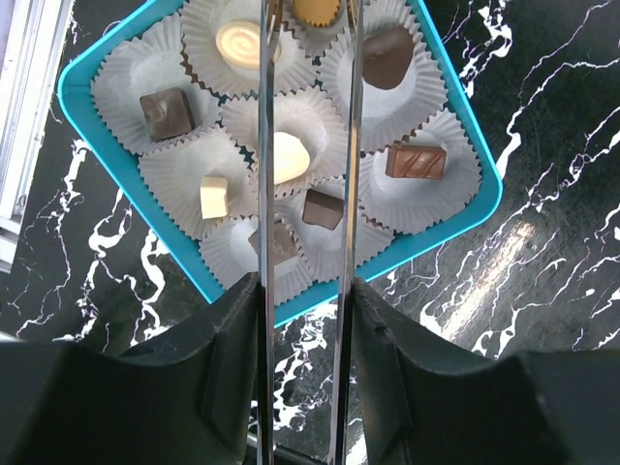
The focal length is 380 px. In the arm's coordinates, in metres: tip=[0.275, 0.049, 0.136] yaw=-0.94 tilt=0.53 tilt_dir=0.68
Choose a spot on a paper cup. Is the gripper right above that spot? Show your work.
Paper cup: pixel (407, 208)
Spot straight below the gripper: (312, 215)
Error right in the picture ~ 0.063 m
Error up in the picture ~ 0.003 m
Picture right, in the arm's axes = (cos(yaw), sin(yaw)) = (cos(-0.94), sin(-0.94)) = (0.590, -0.808)
Picture up, in the arm's axes = (-sin(yaw), cos(yaw)) = (0.808, 0.590)
Move = error right * picture right + error up * picture up = 0.063 * (0.590, -0.808) + 0.003 * (0.808, 0.590) = (0.040, -0.049) m
Goal = tip + move = (0.275, 0.049) + (0.040, -0.049) = (0.315, 0.000) m
Length of the move = sqrt(0.040**2 + (-0.049)**2) = 0.063 m
Lined up (within 0.02 m)? 0.063 >= 0.02, so no
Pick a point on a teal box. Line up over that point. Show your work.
Teal box: pixel (426, 237)
Spot straight below the gripper: (312, 215)
Error right in the picture ~ 0.071 m
Error up in the picture ~ -0.008 m
Picture right, in the arm's axes = (cos(yaw), sin(yaw)) = (cos(-0.94), sin(-0.94)) = (0.590, -0.808)
Picture up, in the arm's axes = (-sin(yaw), cos(yaw)) = (0.808, 0.590)
Move = error right * picture right + error up * picture up = 0.071 * (0.590, -0.808) + (-0.008) * (0.808, 0.590) = (0.035, -0.062) m
Goal = tip + move = (0.275, 0.049) + (0.035, -0.062) = (0.310, -0.013) m
Length of the move = sqrt(0.035**2 + (-0.062)**2) = 0.071 m
Already lined up (within 0.02 m)? 0.071 >= 0.02, so no
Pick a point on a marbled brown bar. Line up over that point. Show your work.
Marbled brown bar: pixel (417, 161)
Spot straight below the gripper: (312, 215)
Error right in the picture ~ 0.065 m
Error up in the picture ~ 0.035 m
Picture right, in the arm's axes = (cos(yaw), sin(yaw)) = (cos(-0.94), sin(-0.94)) = (0.590, -0.808)
Picture up, in the arm's axes = (-sin(yaw), cos(yaw)) = (0.808, 0.590)
Move = error right * picture right + error up * picture up = 0.065 * (0.590, -0.808) + 0.035 * (0.808, 0.590) = (0.067, -0.032) m
Goal = tip + move = (0.275, 0.049) + (0.067, -0.032) = (0.342, 0.017) m
Length of the move = sqrt(0.067**2 + (-0.032)**2) = 0.074 m
Already lined up (within 0.02 m)? 0.074 >= 0.02, so no
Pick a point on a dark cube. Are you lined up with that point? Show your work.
Dark cube: pixel (167, 112)
Spot straight below the gripper: (312, 215)
Error right in the picture ~ -0.088 m
Error up in the picture ~ 0.062 m
Picture right, in the arm's axes = (cos(yaw), sin(yaw)) = (cos(-0.94), sin(-0.94)) = (0.590, -0.808)
Picture up, in the arm's axes = (-sin(yaw), cos(yaw)) = (0.808, 0.590)
Move = error right * picture right + error up * picture up = -0.088 * (0.590, -0.808) + 0.062 * (0.808, 0.590) = (-0.002, 0.108) m
Goal = tip + move = (0.275, 0.049) + (-0.002, 0.108) = (0.273, 0.157) m
Length of the move = sqrt((-0.002)**2 + 0.108**2) = 0.108 m
Lined up (within 0.02 m)? 0.108 >= 0.02, so no
